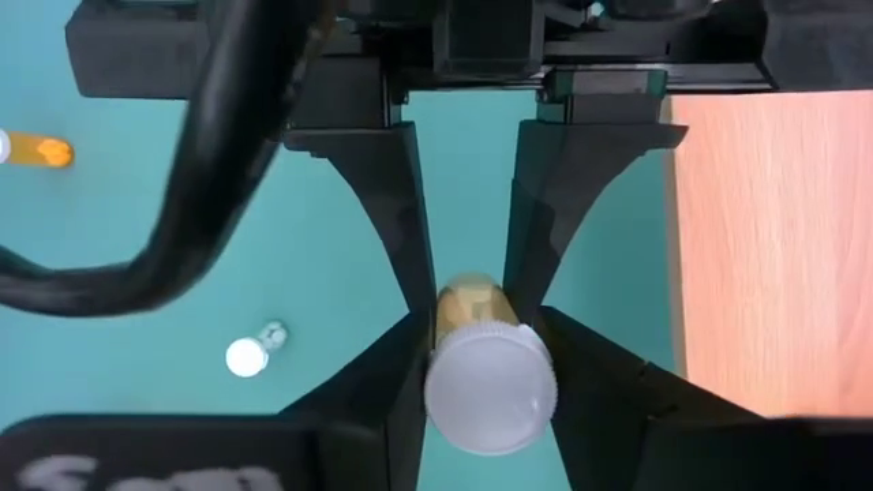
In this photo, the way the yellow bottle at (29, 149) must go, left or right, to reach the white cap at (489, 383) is right.
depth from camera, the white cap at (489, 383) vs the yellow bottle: closer
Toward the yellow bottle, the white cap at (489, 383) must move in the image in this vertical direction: up.
